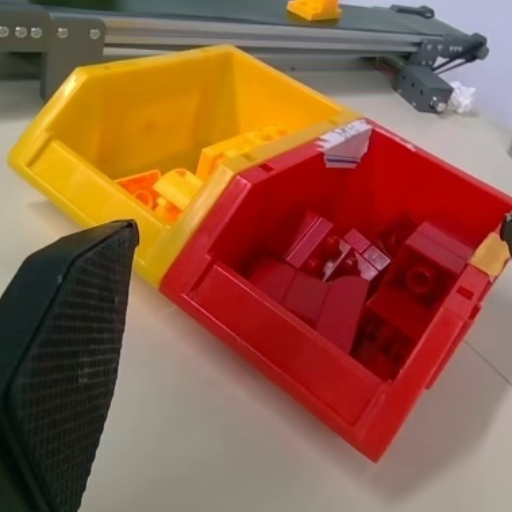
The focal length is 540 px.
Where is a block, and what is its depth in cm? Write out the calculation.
Position in the image: (318, 3)
Endpoints: (291, 0), (338, 0)
Size in pixels = 338 - 291 = 47 px
Real size ≈ 5.1 cm
Depth = focal length * real size / size in pixels = 540 * 5.1 / 47 = 58.6 cm
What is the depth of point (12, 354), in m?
0.060
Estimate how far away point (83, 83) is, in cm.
26.9
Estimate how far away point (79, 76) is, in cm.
27.0
